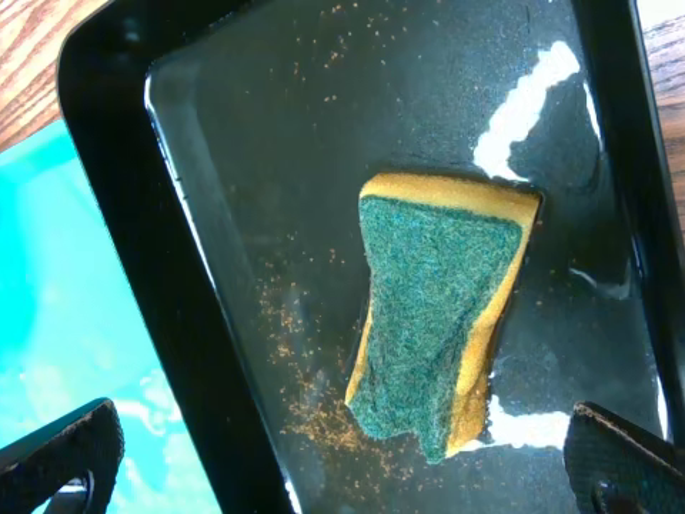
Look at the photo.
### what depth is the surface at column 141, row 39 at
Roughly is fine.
Roughly 18 centimetres from the viewpoint.

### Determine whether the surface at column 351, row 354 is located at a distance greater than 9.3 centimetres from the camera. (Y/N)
Y

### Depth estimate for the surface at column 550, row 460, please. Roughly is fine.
The depth is 17 centimetres.

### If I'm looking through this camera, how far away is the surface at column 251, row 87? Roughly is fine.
Roughly 18 centimetres.

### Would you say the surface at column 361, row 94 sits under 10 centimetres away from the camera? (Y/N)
N

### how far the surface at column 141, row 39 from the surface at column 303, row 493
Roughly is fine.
Around 22 centimetres, point to point.

